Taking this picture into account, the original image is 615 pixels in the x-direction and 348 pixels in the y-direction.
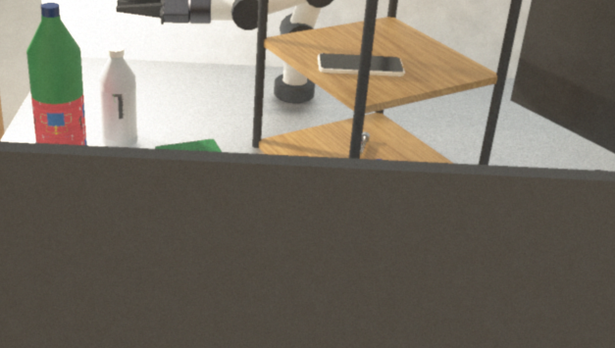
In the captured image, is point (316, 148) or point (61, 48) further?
point (316, 148)

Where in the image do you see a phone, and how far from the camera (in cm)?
[351,65], 141.6 cm

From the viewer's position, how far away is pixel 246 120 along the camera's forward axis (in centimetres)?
171.8

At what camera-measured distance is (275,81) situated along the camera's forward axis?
5.937 feet

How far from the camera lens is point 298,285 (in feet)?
2.96

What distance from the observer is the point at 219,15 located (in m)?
1.65

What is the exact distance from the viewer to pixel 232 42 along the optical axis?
1926mm

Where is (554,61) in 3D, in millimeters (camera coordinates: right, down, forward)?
(444, -203, 1544)

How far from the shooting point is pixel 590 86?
149.6 centimetres

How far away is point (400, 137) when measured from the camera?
5.481ft

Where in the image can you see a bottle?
(56, 81)

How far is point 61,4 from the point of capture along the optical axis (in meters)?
1.87

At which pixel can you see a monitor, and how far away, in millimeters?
(606,48), 1451 millimeters

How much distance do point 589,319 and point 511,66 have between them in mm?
1132

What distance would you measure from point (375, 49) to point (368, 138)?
20.1 centimetres

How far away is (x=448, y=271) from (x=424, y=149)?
75.9 centimetres

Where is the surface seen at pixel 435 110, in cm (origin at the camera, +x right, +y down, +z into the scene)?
(27.1, -13.6, 181.8)

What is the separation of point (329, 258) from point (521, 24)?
3.984 ft

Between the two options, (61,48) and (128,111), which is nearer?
(61,48)
